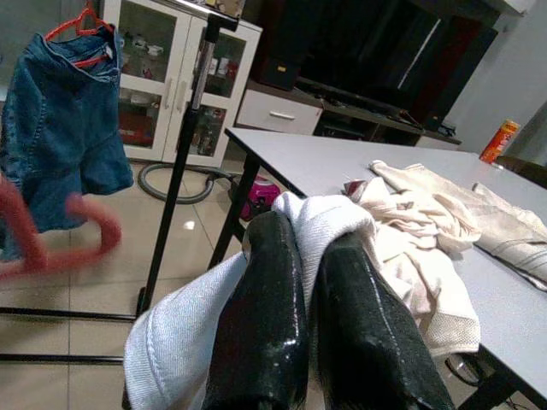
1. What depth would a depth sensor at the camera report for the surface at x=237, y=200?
80.8cm
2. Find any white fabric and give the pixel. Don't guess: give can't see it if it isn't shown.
x=321, y=224
